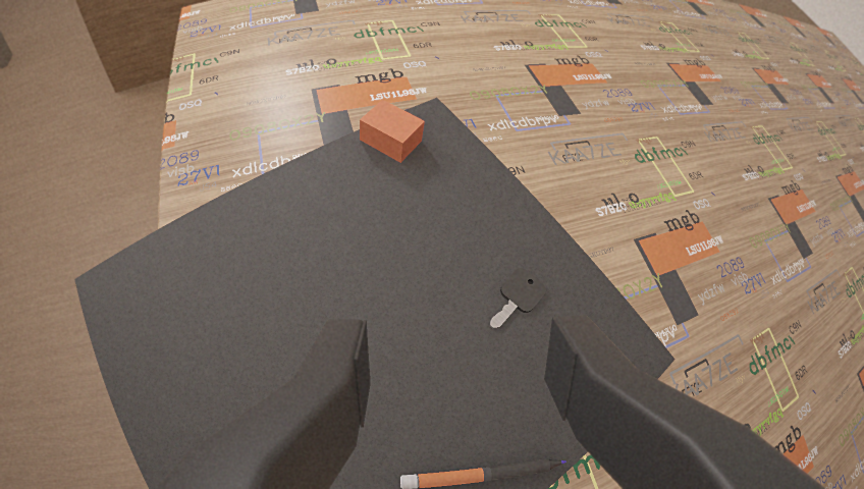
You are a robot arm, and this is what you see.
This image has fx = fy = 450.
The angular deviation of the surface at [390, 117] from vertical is 90°.
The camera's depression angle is 59°.
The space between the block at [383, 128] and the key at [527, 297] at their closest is 11.6 cm.
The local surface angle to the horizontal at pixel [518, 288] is 0°.
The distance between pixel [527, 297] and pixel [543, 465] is 10.6 cm.
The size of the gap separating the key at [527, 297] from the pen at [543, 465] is 8.4 cm.
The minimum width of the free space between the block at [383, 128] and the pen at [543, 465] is 21.4 cm.
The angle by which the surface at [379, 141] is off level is 90°.
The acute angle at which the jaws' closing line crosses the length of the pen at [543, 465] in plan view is 4°.
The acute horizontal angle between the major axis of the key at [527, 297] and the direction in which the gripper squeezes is 47°.
